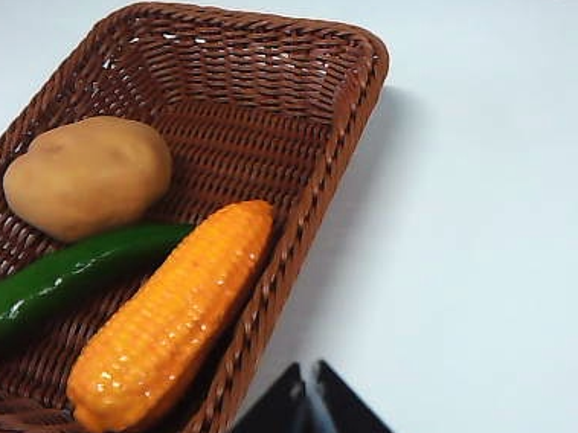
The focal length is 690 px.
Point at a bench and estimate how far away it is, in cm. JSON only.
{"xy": [540, 282], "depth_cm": 37.8}
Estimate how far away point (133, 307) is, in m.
0.32
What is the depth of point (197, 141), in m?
0.46
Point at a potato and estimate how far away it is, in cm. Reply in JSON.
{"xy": [87, 174], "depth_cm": 35.8}
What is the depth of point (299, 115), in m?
0.46
